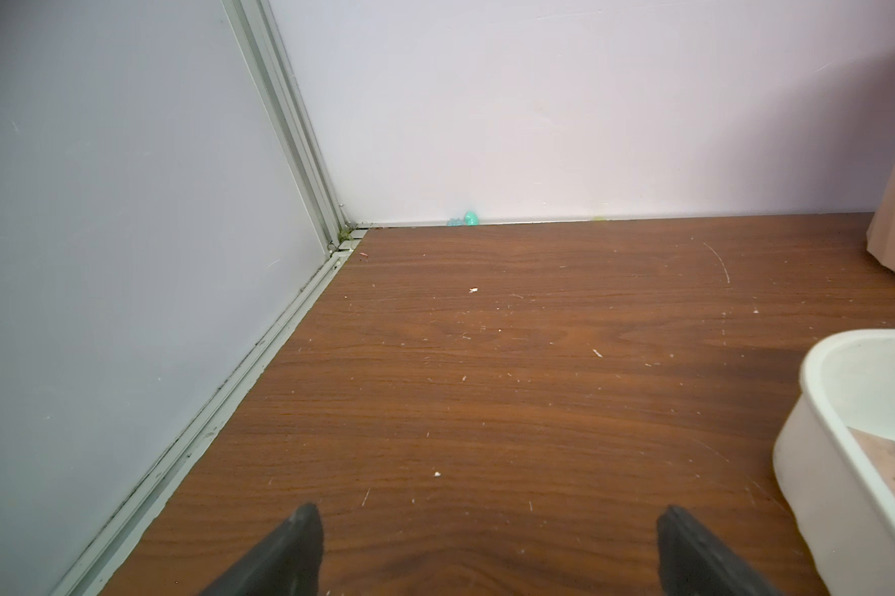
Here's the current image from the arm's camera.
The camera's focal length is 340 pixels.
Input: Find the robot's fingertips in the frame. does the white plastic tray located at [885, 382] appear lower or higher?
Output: Higher
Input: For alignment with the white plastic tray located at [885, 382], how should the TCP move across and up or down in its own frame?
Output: Right: 23.0 centimeters / down: 3.5 centimeters
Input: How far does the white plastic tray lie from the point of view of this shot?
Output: Approximately 19.5 centimeters
